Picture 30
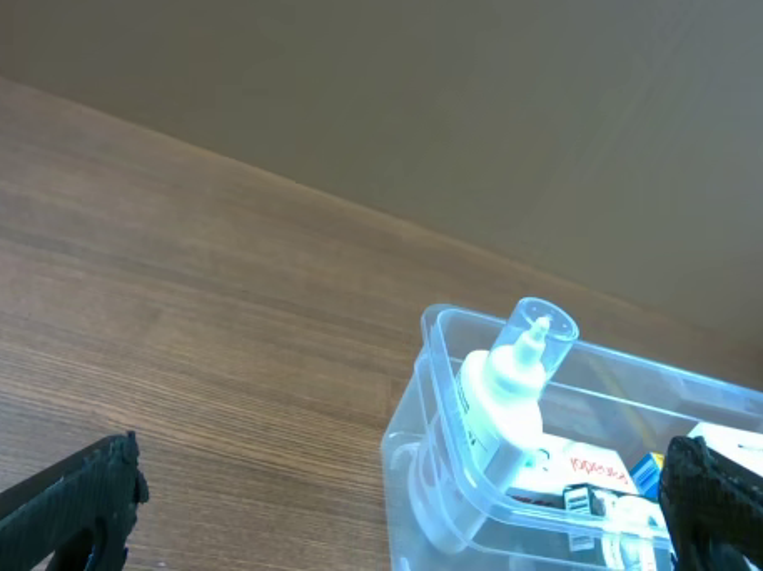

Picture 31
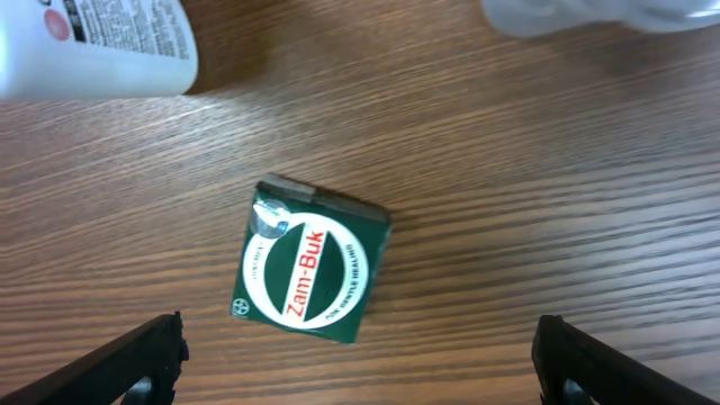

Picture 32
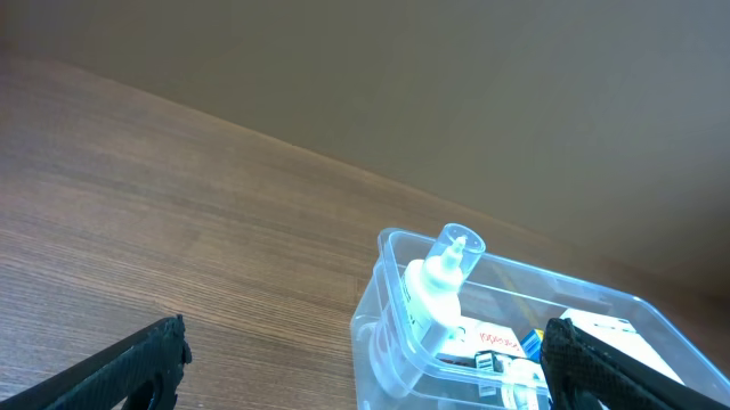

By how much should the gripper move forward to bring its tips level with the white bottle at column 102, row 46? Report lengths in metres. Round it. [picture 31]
0.04
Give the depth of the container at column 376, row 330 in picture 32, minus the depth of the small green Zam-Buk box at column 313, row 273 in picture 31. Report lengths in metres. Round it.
0.11
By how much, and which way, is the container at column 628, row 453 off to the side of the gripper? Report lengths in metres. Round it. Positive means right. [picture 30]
0.16
